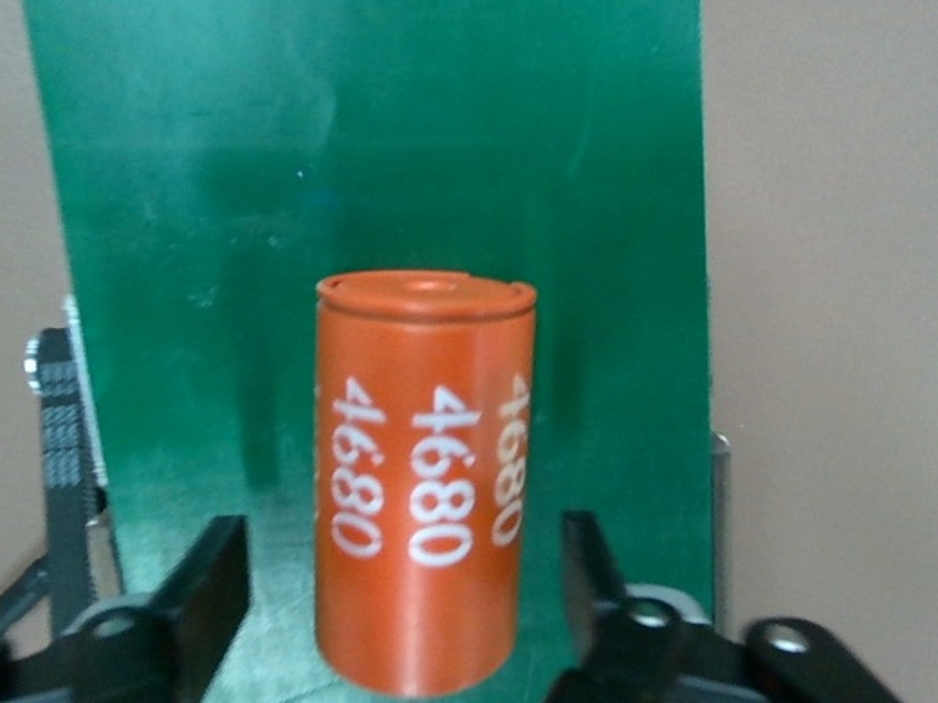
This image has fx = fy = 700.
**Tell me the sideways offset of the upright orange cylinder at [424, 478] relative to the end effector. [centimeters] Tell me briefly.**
0.6 centimetres to the right, approximately.

